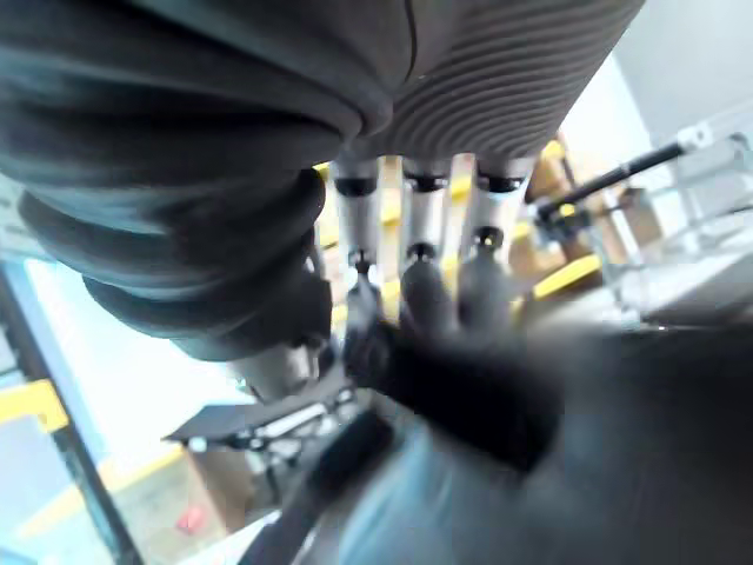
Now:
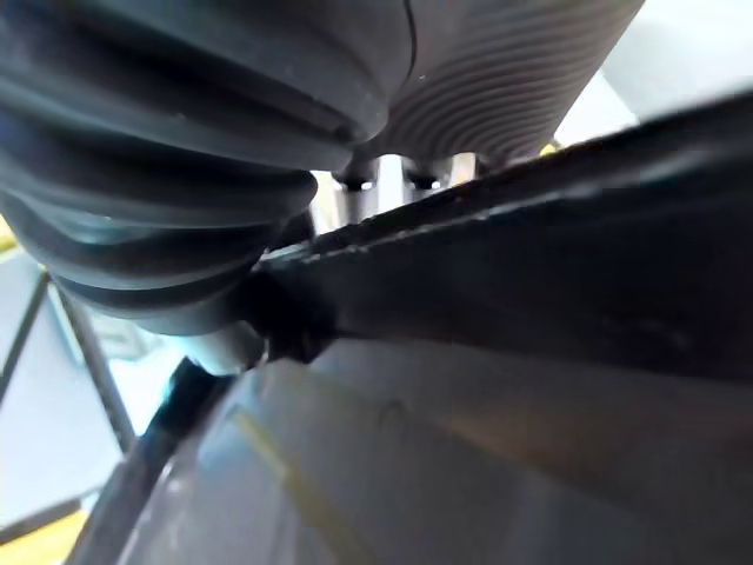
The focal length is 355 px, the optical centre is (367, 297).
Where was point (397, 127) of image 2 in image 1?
on the gripper
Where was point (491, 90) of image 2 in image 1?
on the gripper
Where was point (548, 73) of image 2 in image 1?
on the gripper
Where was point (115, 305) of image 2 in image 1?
on the gripper
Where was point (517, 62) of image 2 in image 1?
on the gripper
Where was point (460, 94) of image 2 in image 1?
on the gripper
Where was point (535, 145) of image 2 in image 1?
on the gripper
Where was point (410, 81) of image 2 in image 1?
on the gripper
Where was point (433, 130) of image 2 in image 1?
on the gripper
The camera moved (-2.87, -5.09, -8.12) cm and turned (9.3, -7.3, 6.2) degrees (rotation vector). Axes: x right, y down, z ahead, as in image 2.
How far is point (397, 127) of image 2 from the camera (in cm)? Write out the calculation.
Same point in image 1: it moves with the camera, so can't triangulate
Estimated depth ≈ 7.8 cm
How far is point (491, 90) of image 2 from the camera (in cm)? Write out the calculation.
Same point in image 1: it moves with the camera, so can't triangulate
Estimated depth ≈ 7.2 cm
